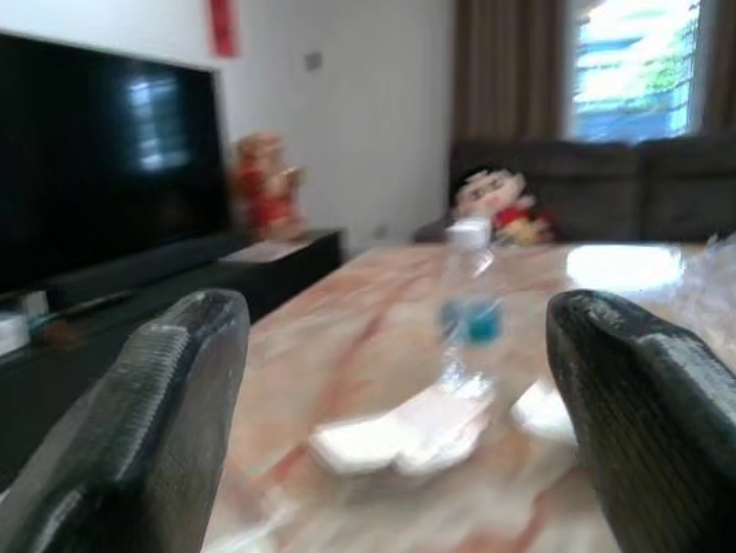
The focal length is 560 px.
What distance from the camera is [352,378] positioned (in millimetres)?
489

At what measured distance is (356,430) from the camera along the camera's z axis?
0.384 meters

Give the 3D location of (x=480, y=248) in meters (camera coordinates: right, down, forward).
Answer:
(0.085, -0.021, 0.425)

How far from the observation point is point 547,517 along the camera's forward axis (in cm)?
29.9

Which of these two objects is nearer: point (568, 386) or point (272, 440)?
point (568, 386)

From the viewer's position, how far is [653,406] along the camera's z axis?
67mm

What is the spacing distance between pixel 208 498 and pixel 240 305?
32 mm

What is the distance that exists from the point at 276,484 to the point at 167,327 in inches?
11.15

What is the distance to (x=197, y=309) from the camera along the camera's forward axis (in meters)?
0.084

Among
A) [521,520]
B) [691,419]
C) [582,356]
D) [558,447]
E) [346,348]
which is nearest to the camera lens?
[691,419]

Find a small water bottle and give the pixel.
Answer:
(467, 312)

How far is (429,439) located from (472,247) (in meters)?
0.149

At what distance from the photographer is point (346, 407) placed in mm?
435

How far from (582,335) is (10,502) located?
0.251 feet

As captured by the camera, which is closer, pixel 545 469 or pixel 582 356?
pixel 582 356

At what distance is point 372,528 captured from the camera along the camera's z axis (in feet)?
0.969

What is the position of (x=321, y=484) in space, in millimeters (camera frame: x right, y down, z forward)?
(-27, 123, 332)

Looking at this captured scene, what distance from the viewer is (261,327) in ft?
2.098
